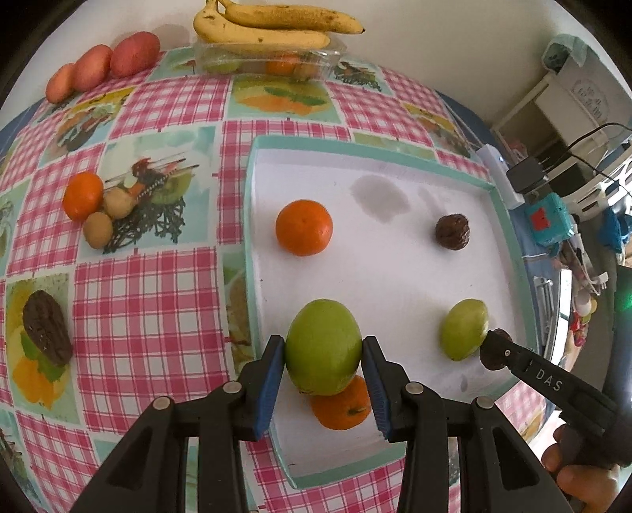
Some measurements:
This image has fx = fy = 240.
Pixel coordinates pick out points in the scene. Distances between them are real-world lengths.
distance from the spot at pixel (195, 152) to the spot at pixel (412, 456): 22.7 centimetres
distance from the spot at pixel (329, 244) to the spot at pixel (371, 459): 15.2 centimetres
distance from the spot at pixel (149, 385) to the spot at pixel (314, 192): 18.2 centimetres
the spot at pixel (314, 192) distance to camera: 18.1 centimetres
distant one of the spot at pixel (149, 385), the spot at pixel (398, 417): The spot at pixel (149, 385)
nearest pick (the spot at pixel (412, 456), the spot at pixel (371, 459)): The spot at pixel (412, 456)
the spot at pixel (195, 152) z-depth: 16.2 centimetres
